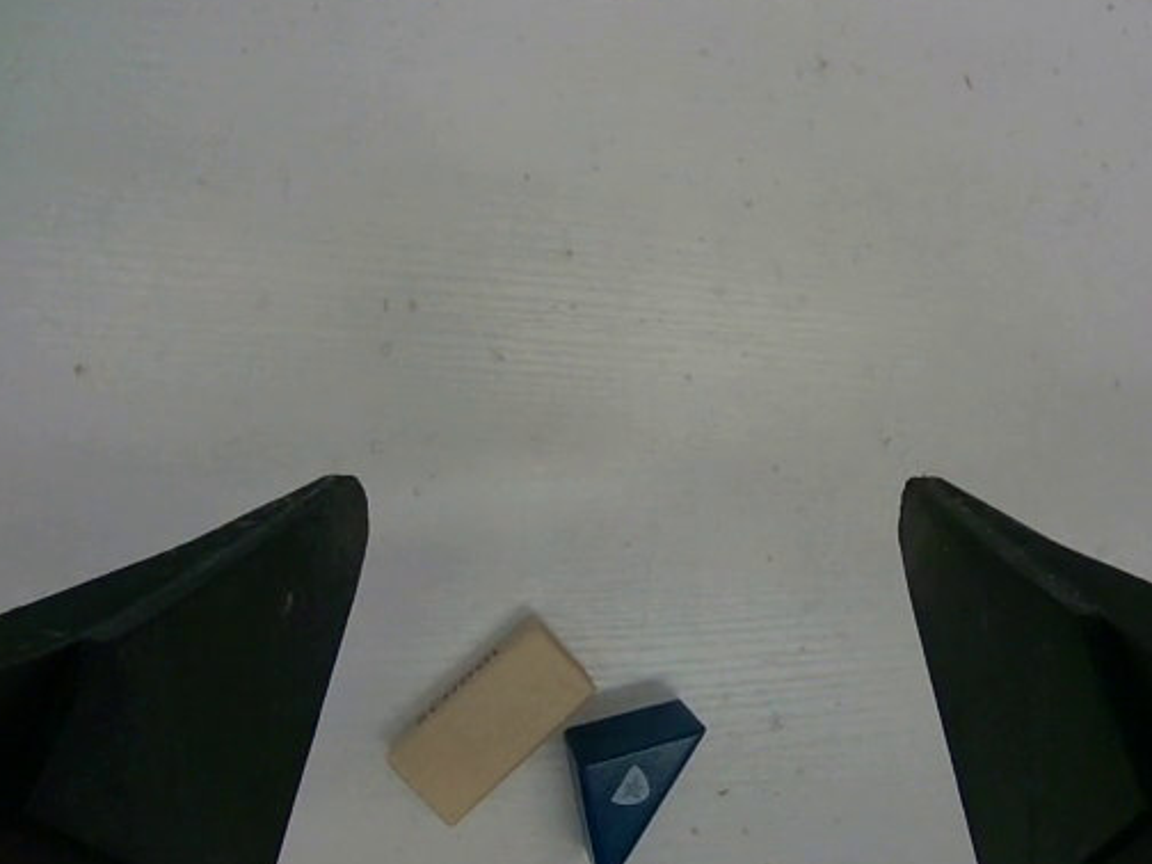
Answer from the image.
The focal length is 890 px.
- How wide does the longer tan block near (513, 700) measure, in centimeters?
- Somewhere near 3.0 centimeters.
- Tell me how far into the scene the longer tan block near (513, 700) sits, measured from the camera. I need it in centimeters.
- About 27.2 centimeters from the camera.
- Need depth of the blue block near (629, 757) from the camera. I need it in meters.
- About 0.265 meters from the camera.
